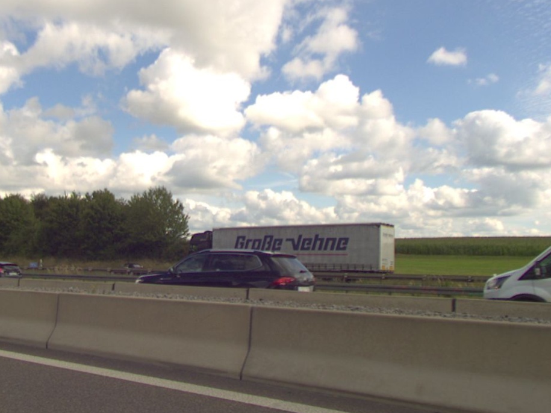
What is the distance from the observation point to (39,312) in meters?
8.89

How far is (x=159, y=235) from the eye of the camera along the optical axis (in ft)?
203

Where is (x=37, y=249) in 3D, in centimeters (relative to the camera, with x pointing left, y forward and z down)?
(2984, 7186, 515)

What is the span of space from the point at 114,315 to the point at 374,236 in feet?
114

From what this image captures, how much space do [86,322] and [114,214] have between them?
60.1 metres

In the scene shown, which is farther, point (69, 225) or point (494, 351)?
point (69, 225)

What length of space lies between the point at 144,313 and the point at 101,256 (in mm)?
61441

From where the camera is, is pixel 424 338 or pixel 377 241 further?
pixel 377 241

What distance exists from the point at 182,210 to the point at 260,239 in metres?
21.4

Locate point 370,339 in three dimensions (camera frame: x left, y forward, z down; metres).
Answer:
(-0.92, 6.20, 1.29)

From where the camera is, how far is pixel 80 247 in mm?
68068

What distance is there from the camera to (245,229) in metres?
46.8

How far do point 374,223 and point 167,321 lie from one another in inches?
1382

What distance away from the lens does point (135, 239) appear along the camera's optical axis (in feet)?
209

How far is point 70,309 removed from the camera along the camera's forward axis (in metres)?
8.53

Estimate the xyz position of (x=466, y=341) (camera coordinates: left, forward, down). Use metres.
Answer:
(-1.69, 5.81, 1.19)

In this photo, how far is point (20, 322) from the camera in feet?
29.6

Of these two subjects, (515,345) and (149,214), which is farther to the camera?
(149,214)

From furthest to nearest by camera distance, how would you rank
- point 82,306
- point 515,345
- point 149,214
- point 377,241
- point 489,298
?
1. point 149,214
2. point 377,241
3. point 489,298
4. point 82,306
5. point 515,345

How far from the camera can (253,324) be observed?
6.92 metres

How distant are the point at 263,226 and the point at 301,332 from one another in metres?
39.4

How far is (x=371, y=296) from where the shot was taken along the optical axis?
390 inches

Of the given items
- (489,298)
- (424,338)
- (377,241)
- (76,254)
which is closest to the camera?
(424,338)
